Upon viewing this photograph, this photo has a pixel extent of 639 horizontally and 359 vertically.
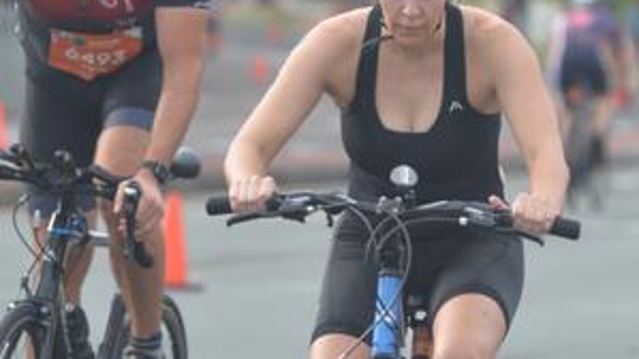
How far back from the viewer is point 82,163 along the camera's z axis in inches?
332

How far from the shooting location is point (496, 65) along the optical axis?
269 inches

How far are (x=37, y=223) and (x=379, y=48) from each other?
1.56 m

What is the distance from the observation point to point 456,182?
691 cm

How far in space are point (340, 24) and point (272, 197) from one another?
61 cm

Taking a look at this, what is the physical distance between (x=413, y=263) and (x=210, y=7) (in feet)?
5.22

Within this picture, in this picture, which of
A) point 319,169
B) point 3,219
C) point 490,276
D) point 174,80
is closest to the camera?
point 490,276

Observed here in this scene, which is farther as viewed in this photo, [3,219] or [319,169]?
[319,169]

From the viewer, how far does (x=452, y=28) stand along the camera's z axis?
6883 millimetres

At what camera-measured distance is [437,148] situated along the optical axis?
683cm

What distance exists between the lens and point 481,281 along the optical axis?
22.1ft

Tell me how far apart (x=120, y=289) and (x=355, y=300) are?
1648 mm

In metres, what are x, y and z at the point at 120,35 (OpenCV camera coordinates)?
(-0.56, -0.40, 8.25)

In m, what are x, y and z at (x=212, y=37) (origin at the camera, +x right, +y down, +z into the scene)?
(-2.21, -2.94, 60.80)

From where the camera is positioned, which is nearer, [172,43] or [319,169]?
[172,43]

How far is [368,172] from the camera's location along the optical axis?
6.92m

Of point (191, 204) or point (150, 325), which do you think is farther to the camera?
point (191, 204)

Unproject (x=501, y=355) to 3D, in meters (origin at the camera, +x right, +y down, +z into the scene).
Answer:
(0.90, 0.87, 14.45)

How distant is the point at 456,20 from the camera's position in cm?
689

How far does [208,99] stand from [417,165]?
134 ft

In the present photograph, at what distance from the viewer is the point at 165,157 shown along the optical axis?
25.6 ft

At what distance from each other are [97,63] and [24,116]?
0.31m

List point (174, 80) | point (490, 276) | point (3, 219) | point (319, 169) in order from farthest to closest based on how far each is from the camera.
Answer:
point (319, 169) → point (3, 219) → point (174, 80) → point (490, 276)
